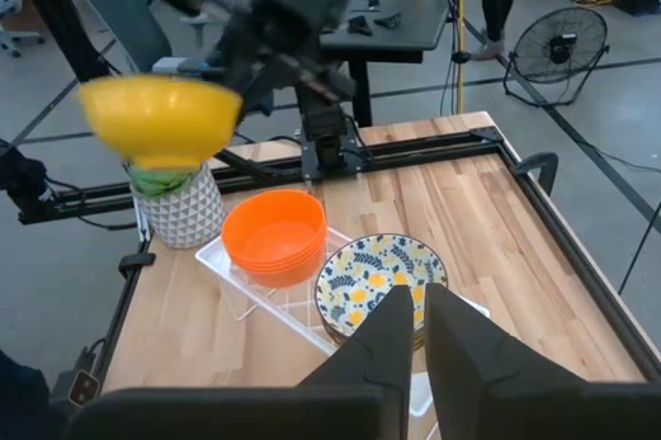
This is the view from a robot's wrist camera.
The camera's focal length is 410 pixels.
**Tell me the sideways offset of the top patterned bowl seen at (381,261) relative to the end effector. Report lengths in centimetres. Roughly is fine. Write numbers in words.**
Left: one centimetre.

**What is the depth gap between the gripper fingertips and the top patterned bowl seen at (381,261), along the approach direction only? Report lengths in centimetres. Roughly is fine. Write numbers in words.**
Thirty centimetres.

